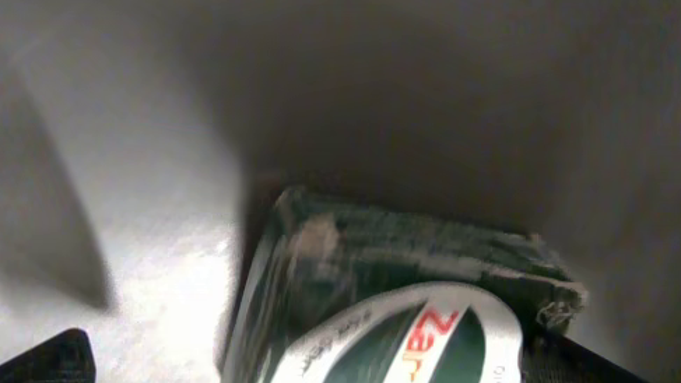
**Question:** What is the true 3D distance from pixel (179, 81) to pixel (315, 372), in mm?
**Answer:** 62

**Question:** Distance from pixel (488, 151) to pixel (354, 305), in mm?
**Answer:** 46

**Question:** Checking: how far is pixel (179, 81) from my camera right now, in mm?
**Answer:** 88

